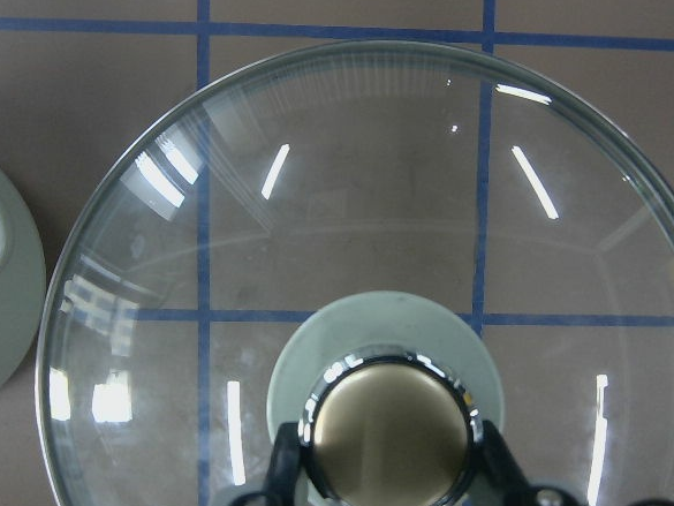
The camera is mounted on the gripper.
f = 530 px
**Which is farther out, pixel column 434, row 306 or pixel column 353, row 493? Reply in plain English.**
The more distant is pixel column 434, row 306.

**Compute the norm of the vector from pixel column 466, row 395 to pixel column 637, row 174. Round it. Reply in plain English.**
12 cm

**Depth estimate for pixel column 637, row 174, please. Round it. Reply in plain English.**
Around 19 cm.

